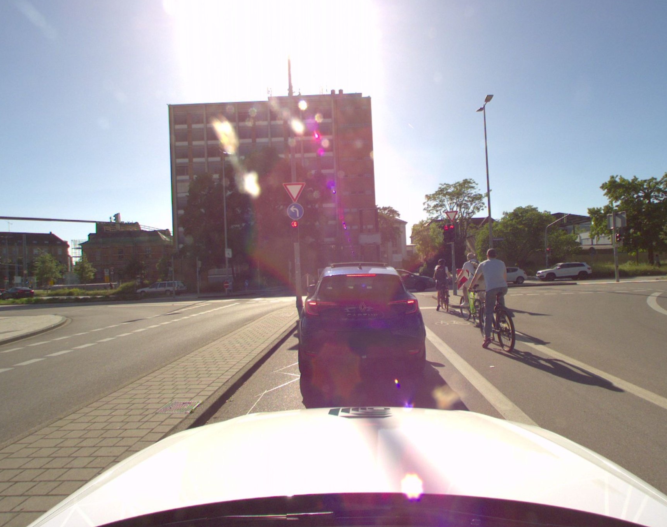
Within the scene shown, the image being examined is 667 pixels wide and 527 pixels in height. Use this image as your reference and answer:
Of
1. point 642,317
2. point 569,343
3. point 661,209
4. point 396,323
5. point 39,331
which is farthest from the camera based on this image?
point 661,209

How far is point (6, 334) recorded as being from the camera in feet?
39.0

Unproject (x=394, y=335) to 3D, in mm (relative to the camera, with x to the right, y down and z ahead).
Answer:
(812, 942, 4936)

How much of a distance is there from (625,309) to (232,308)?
14409 millimetres

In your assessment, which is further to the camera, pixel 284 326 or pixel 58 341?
pixel 58 341

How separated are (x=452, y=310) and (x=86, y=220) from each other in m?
24.3

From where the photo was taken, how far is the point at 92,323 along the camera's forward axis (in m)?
14.3

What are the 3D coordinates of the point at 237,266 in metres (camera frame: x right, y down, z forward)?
(-14.19, 0.40, 57.43)

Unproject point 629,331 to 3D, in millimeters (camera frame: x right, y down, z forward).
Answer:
(6443, 1459, 7859)

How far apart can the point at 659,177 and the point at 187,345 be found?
58.1 m

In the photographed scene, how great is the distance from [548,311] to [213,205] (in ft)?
154

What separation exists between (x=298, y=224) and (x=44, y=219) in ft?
112

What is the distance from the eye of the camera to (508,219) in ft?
141

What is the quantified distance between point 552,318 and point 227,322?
9.21m

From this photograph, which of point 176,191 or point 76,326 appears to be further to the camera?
point 176,191

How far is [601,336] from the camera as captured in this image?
24.1 ft

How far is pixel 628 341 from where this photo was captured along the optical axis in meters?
6.88

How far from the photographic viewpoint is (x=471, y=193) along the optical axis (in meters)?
69.2

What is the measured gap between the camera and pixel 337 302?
502cm

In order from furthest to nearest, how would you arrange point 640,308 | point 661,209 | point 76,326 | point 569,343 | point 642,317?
1. point 661,209
2. point 76,326
3. point 640,308
4. point 642,317
5. point 569,343

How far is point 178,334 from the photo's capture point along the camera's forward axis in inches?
385

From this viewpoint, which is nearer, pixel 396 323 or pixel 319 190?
pixel 396 323

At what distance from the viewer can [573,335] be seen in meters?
7.66
